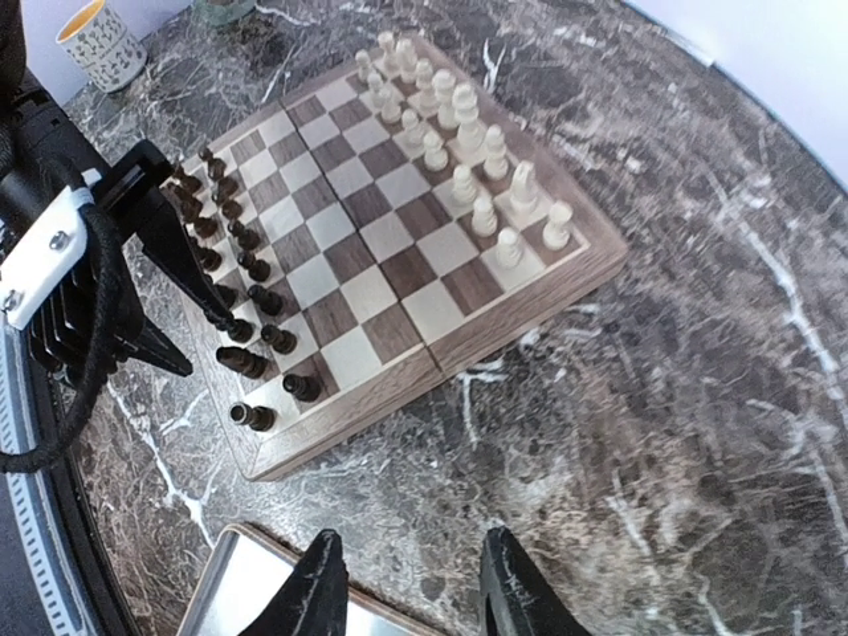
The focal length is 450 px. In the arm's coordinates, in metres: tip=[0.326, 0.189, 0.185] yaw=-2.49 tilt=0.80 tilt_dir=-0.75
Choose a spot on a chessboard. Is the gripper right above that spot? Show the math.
Chessboard: at (399, 297)
Where the gripper would land: (464, 501)
Gap right in the picture ≈ -0.035 m
Gap up in the picture ≈ 0.124 m
Picture right, in the arm's axes = (cos(yaw), sin(yaw)) = (cos(-2.49), sin(-2.49)) = (-0.795, -0.606)
Picture up, in the arm's axes = (-sin(yaw), cos(yaw)) = (0.606, -0.795)
Move = gap right * picture right + gap up * picture up = -0.035 * (-0.795, -0.606) + 0.124 * (0.606, -0.795) = (0.103, -0.077) m
New position = tip + move = (0.326, 0.189) + (0.103, -0.077) = (0.429, 0.112) m
Length of the move = sqrt(0.103^2 + (-0.077)^2) = 0.129 m
Lined up (within 0.02 m)? 0.129 >= 0.02, so no
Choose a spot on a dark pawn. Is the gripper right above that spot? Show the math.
Dark pawn: at (305, 387)
Where the gripper would land: (464, 501)
Gap right in the picture ≈ -0.087 m
Gap up in the picture ≈ 0.066 m
Picture right, in the arm's axes = (cos(yaw), sin(yaw)) = (cos(-2.49), sin(-2.49)) = (-0.795, -0.606)
Picture up, in the arm's axes = (-sin(yaw), cos(yaw)) = (0.606, -0.795)
Move = gap right * picture right + gap up * picture up = -0.087 * (-0.795, -0.606) + 0.066 * (0.606, -0.795) = (0.109, 0.000) m
New position = tip + move = (0.326, 0.189) + (0.109, 0.000) = (0.435, 0.189) m
Length of the move = sqrt(0.109^2 + 0.000^2) = 0.109 m
Lined up (within 0.02 m)? 0.109 >= 0.02, so no
